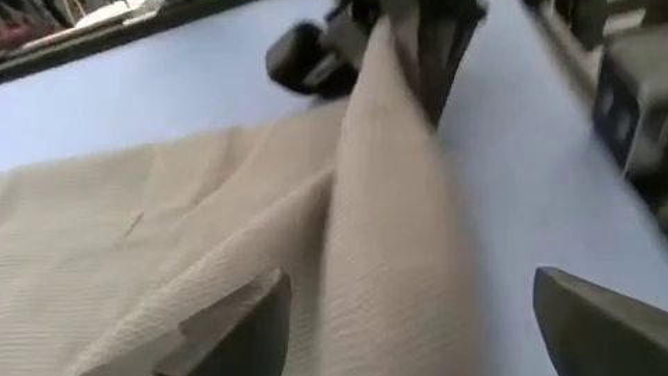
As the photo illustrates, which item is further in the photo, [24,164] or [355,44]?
[24,164]

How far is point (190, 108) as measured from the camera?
0.390m

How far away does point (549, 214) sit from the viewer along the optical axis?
188mm

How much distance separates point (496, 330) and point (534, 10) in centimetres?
26.3

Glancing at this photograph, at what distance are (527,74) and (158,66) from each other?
0.378m

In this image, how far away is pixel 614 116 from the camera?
172 mm

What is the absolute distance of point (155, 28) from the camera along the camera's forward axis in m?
0.601

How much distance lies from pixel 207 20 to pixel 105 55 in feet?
0.454

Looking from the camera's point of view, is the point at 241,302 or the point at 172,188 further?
the point at 172,188

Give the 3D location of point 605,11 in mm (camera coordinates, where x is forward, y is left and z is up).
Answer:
(534, -330, 214)

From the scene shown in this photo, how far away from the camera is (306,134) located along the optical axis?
0.297 meters

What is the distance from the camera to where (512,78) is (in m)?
0.273

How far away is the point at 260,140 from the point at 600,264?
220mm

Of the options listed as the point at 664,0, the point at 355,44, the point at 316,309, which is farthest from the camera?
the point at 664,0

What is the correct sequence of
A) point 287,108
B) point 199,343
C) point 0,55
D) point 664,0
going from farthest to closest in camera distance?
point 0,55, point 664,0, point 287,108, point 199,343

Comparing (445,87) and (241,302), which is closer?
(241,302)

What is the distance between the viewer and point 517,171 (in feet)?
0.703

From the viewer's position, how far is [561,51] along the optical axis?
27.7 centimetres

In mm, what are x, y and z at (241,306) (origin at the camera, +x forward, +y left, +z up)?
(82, 17, -22)

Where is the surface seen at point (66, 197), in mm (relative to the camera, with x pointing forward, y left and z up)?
(343, 193, -8)

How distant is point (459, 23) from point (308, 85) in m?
0.116

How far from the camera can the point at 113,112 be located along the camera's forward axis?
0.439 metres

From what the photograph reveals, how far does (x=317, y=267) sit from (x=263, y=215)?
4.0 cm
